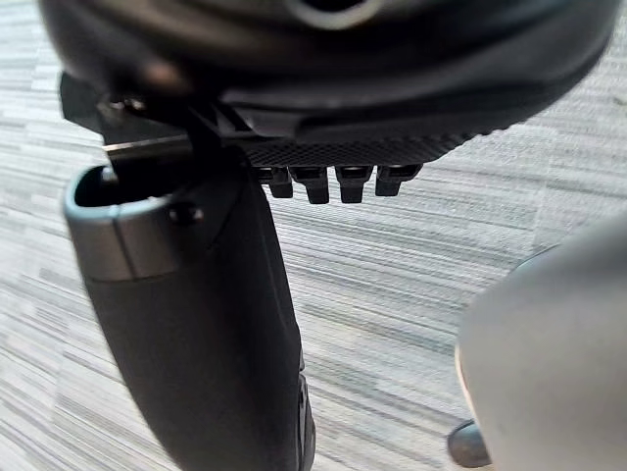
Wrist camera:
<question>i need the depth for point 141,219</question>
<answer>Relative to the camera, point 141,219 sits at a depth of 5.8 centimeters.</answer>
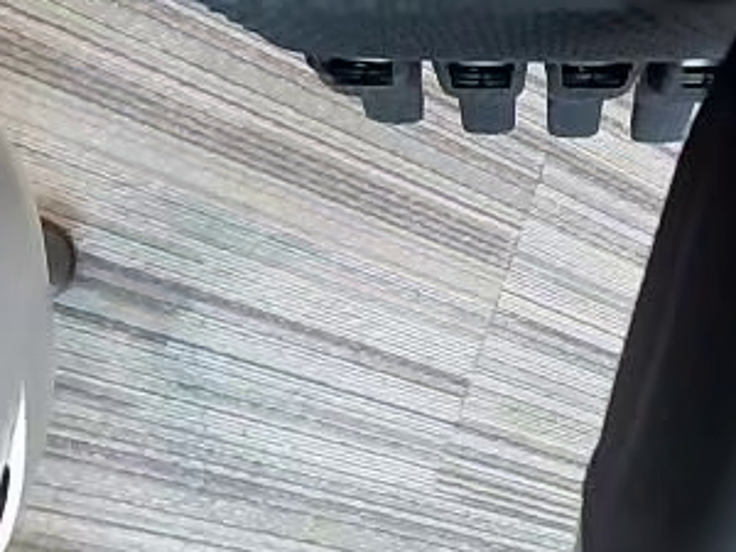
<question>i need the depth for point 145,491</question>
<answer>Relative to the camera, point 145,491 sits at a depth of 59.1 centimeters.</answer>
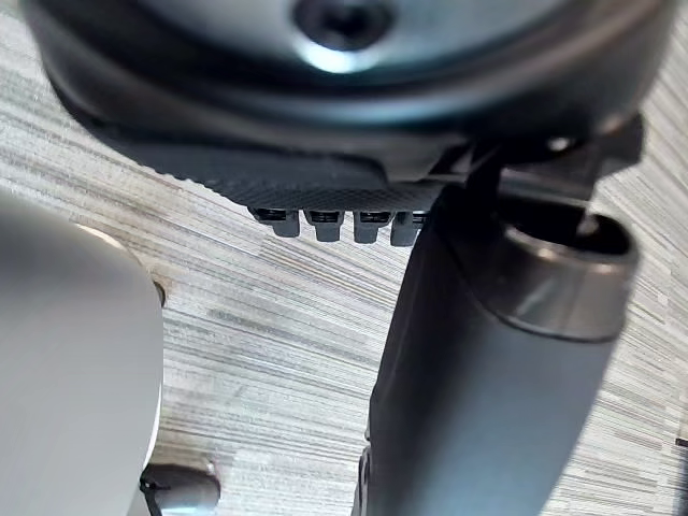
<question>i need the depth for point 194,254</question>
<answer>Relative to the camera, point 194,254 sits at a depth of 52.5 centimeters.</answer>
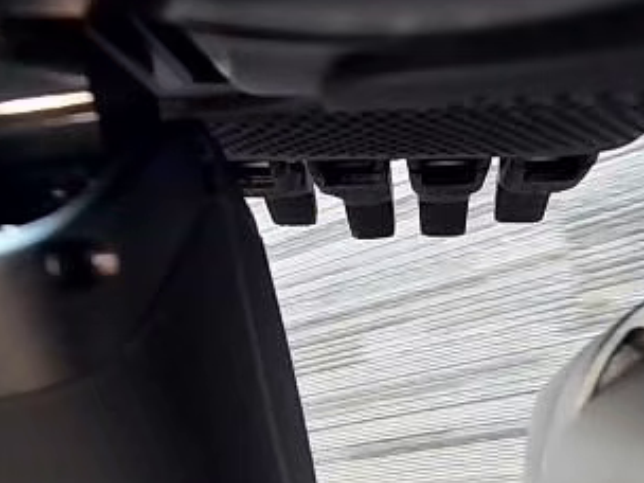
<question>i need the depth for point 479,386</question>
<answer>Relative to the camera, point 479,386 sits at a depth of 59.8 centimeters.</answer>
